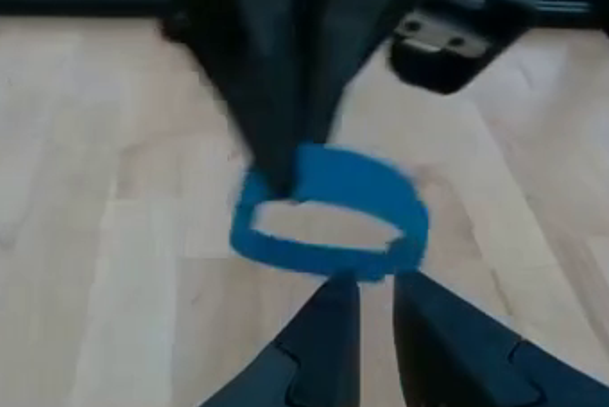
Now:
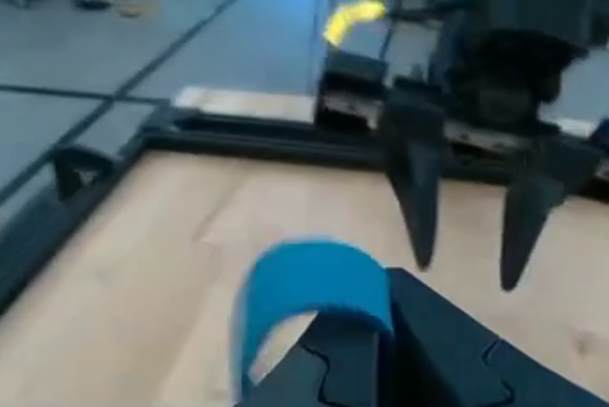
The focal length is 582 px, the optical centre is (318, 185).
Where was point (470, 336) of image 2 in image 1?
on the gripper
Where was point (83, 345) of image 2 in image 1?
out of view
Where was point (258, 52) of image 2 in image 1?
out of view
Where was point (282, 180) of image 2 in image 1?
[43, 37]
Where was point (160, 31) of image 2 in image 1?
out of view
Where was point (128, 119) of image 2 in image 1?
out of view
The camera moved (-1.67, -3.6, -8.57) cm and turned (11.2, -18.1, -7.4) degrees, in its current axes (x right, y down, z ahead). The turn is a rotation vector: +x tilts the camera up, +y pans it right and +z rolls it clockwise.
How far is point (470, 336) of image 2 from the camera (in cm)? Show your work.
Match in image 1: it moves with the camera, so can't triangulate
Estimated depth: about 7.5 cm
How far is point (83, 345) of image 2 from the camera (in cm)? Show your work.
Match in image 1: out of view, so can't triangulate
Estimated depth: about 44.6 cm
